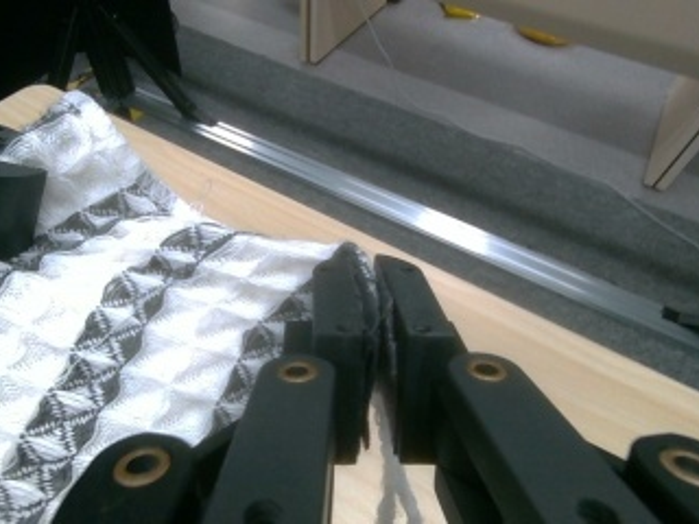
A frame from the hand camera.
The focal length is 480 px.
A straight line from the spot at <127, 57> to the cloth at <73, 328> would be 5.0 ft long.
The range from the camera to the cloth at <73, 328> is 0.4 ft.
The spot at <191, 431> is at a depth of 0.3 ft.
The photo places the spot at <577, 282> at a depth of 3.9 ft.
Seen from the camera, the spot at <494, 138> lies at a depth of 4.9 ft.
